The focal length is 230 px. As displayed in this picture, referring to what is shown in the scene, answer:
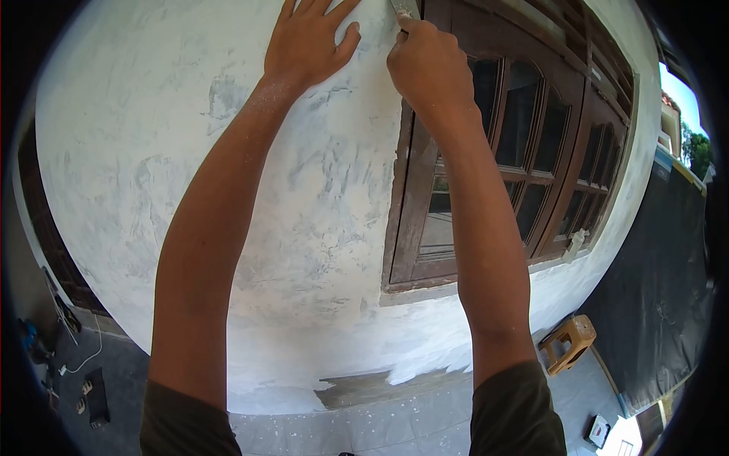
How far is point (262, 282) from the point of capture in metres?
0.414

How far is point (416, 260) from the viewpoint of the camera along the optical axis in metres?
0.507

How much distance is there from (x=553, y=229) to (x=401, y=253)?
0.553m

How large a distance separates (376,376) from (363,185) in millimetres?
829

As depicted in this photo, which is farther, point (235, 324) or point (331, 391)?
point (331, 391)

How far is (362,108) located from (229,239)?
22.8 centimetres

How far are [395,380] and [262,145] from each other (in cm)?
107.7

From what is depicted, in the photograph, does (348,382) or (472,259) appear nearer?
(472,259)

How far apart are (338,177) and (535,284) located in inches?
32.58

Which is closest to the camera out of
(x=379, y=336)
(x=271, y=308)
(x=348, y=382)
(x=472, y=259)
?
(x=472, y=259)

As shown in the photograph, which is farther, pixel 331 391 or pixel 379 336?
pixel 331 391

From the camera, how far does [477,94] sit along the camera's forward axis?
35.1 cm

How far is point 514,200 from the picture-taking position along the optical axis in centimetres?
47.8

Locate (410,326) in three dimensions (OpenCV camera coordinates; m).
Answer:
(0.131, 0.263, 0.614)

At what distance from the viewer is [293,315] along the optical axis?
1.592ft

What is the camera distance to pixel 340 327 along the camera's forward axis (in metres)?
0.541

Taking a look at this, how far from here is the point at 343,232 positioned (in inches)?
15.22

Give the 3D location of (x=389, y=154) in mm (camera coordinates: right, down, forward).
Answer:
(37, -115, 323)

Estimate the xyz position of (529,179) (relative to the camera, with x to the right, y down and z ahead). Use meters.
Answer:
(0.388, -0.128, 0.436)

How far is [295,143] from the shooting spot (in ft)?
0.936

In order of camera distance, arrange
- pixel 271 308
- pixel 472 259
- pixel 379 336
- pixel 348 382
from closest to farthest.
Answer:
pixel 472 259 < pixel 271 308 < pixel 379 336 < pixel 348 382

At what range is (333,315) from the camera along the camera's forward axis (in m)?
0.505

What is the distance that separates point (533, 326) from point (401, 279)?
1.176m
